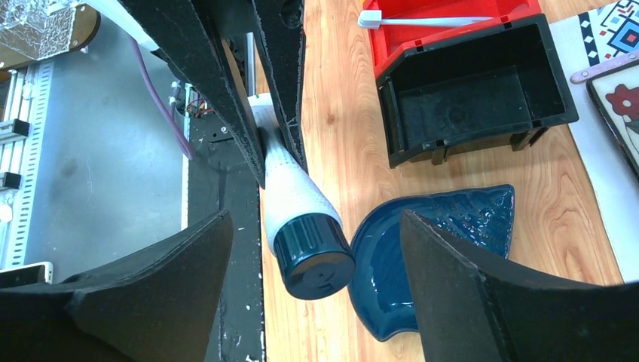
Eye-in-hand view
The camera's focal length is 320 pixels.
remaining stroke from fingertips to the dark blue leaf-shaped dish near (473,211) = 11.7 cm.
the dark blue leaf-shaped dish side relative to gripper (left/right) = Right.
